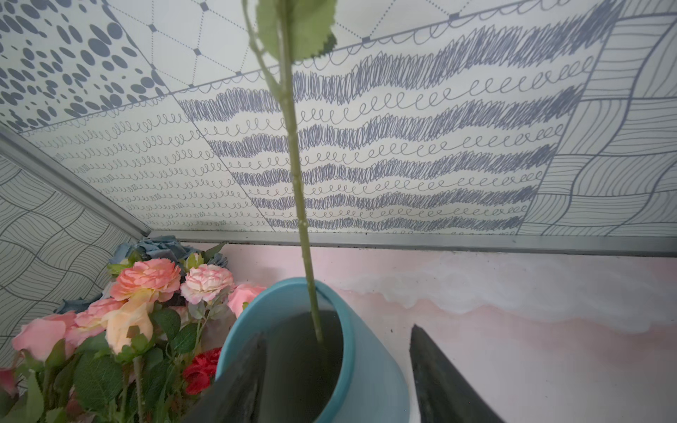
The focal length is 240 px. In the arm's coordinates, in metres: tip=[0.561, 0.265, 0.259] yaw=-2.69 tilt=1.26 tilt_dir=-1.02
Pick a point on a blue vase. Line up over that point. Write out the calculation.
Blue vase: pixel (370, 395)
Spot straight below the gripper: (345, 353)
Error right in the image ≈ 0.004 m
Error up in the image ≈ -0.010 m
Image right, in the arm's axes = (cos(yaw), sin(yaw)) = (cos(-2.69), sin(-2.69)) = (-0.900, -0.436)
Image up, in the arm's axes = (-sin(yaw), cos(yaw)) = (0.436, -0.900)
Move = error right * image right + error up * image up = 0.004 * (-0.900, -0.436) + (-0.010) * (0.436, -0.900) = (-0.008, 0.007) m
Goal = tip + move = (0.561, 0.265) + (-0.008, 0.007) = (0.553, 0.272) m
Length of the move = sqrt((-0.008)^2 + 0.007^2) = 0.011 m
Lined up to begin with (within 0.02 m)? 0.011 < 0.02, so yes
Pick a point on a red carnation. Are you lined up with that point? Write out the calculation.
Red carnation: pixel (198, 373)
Spot straight below the gripper: (345, 353)
Error right in the image ≈ -0.218 m
Error up in the image ≈ 0.032 m, ignoring height (the point only appears below the landing spot because of the viewpoint)
Image right, in the arm's axes = (cos(yaw), sin(yaw)) = (cos(-2.69), sin(-2.69)) = (-0.900, -0.436)
Image up, in the arm's axes = (-sin(yaw), cos(yaw)) = (0.436, -0.900)
Move = error right * image right + error up * image up = -0.218 * (-0.900, -0.436) + 0.032 * (0.436, -0.900) = (0.210, 0.066) m
Goal = tip + move = (0.561, 0.265) + (0.210, 0.066) = (0.771, 0.331) m
Length of the move = sqrt(0.210^2 + 0.066^2) = 0.220 m
Lined up (within 0.02 m)? 0.220 >= 0.02, so no
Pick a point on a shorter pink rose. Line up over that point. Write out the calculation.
Shorter pink rose: pixel (245, 293)
Spot straight below the gripper: (345, 353)
Error right in the image ≈ -0.180 m
Error up in the image ≈ 0.119 m
Image right, in the arm's axes = (cos(yaw), sin(yaw)) = (cos(-2.69), sin(-2.69)) = (-0.900, -0.436)
Image up, in the arm's axes = (-sin(yaw), cos(yaw)) = (0.436, -0.900)
Move = error right * image right + error up * image up = -0.180 * (-0.900, -0.436) + 0.119 * (0.436, -0.900) = (0.214, -0.029) m
Goal = tip + move = (0.561, 0.265) + (0.214, -0.029) = (0.775, 0.236) m
Length of the move = sqrt(0.214^2 + (-0.029)^2) = 0.216 m
Lined up to begin with (within 0.02 m)? 0.216 >= 0.02, so no
